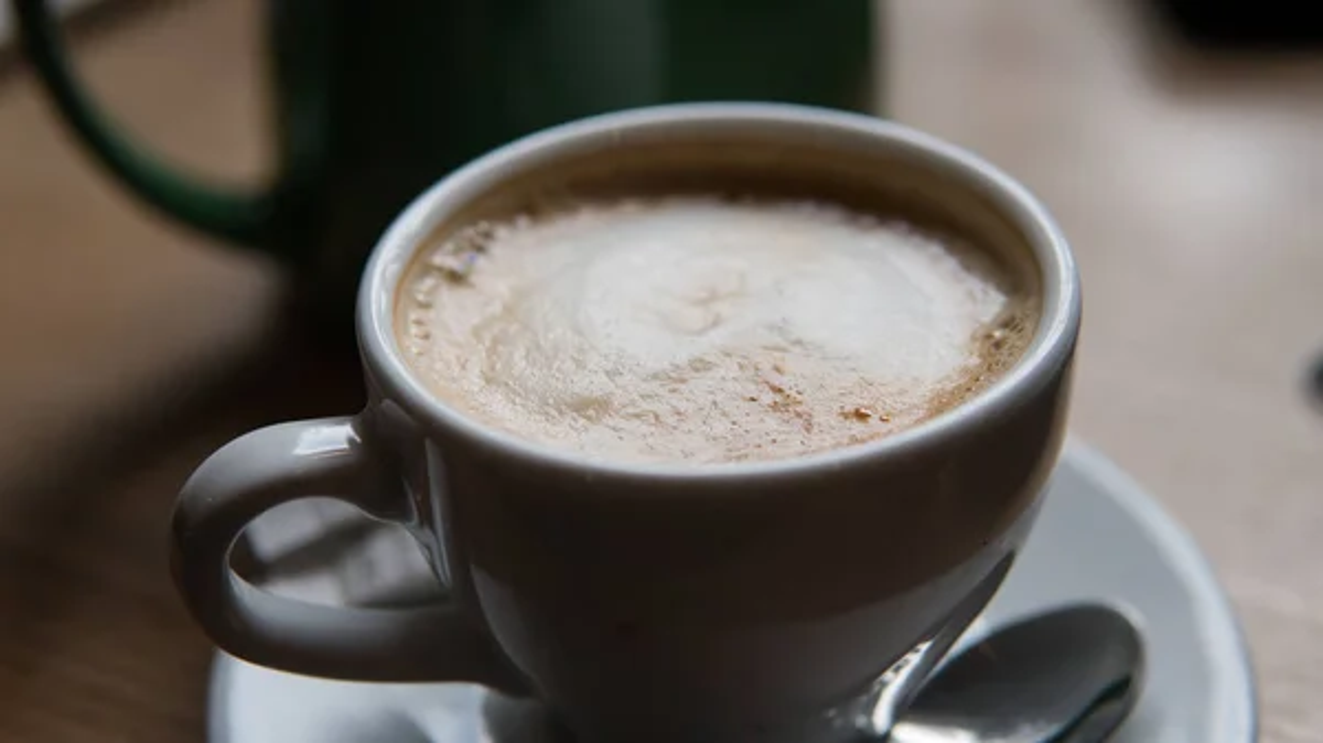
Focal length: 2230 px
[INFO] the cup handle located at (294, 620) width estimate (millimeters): 29
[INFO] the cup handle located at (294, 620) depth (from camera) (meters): 0.281
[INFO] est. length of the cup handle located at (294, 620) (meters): 0.048
